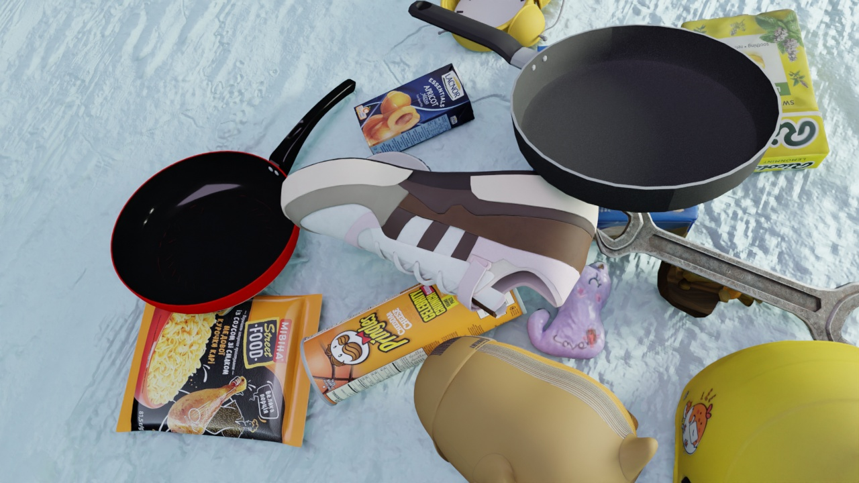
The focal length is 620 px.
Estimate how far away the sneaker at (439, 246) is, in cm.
55.8
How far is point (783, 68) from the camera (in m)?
0.619
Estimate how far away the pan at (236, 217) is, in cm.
72.4
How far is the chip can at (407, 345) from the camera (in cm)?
61.9
